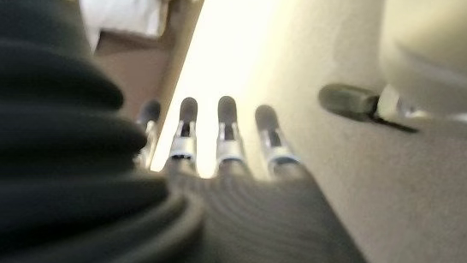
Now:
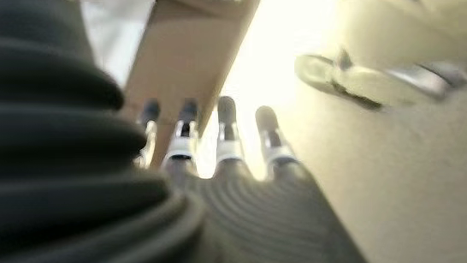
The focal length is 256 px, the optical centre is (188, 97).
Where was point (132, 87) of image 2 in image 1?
hidden
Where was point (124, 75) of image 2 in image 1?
hidden
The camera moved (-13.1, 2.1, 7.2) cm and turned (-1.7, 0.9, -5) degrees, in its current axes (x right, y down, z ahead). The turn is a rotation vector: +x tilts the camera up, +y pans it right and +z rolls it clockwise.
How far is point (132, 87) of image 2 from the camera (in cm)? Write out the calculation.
Same point in image 1: hidden, so can't triangulate
Estimated depth: about 49.9 cm
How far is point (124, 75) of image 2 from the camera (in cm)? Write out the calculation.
Same point in image 1: hidden, so can't triangulate
Estimated depth: about 48.5 cm
